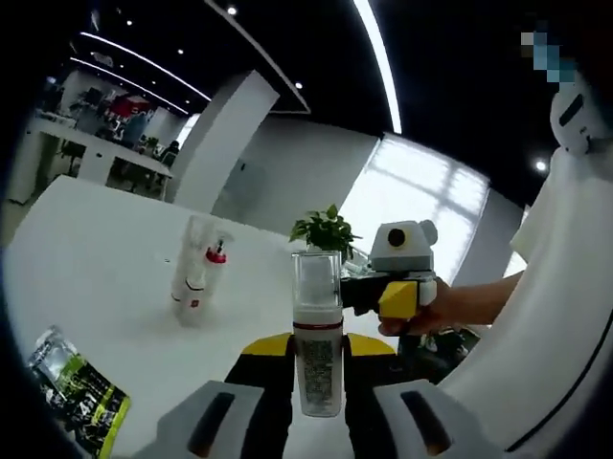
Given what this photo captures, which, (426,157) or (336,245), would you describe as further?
(426,157)

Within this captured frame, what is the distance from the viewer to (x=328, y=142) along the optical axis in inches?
110.85

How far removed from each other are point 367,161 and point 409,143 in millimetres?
690

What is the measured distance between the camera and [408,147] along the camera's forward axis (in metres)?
2.390

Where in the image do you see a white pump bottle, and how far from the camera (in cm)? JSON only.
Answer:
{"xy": [316, 330], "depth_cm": 9.8}

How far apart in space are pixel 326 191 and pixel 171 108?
16.460 feet

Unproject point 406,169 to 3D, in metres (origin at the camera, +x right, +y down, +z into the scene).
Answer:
(1.208, -0.963, 2.379)

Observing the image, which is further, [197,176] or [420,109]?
[197,176]

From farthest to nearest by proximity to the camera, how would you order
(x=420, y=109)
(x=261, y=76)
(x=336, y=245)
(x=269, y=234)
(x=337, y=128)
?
(x=337, y=128) → (x=261, y=76) → (x=420, y=109) → (x=269, y=234) → (x=336, y=245)

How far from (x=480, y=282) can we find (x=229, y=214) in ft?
12.797

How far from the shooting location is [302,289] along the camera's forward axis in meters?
0.104

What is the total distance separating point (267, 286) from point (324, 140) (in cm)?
282.5

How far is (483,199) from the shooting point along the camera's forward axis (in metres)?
1.923

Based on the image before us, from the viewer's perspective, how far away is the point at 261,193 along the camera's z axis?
309.8 cm

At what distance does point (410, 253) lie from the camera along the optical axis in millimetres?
219

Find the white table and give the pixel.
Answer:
(104, 258)

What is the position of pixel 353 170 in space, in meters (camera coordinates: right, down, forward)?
(0.524, -0.979, 2.622)

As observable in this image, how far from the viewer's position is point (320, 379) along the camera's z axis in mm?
97

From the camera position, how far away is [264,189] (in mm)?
3080

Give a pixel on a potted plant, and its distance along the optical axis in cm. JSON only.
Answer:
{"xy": [326, 231], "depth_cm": 108.2}
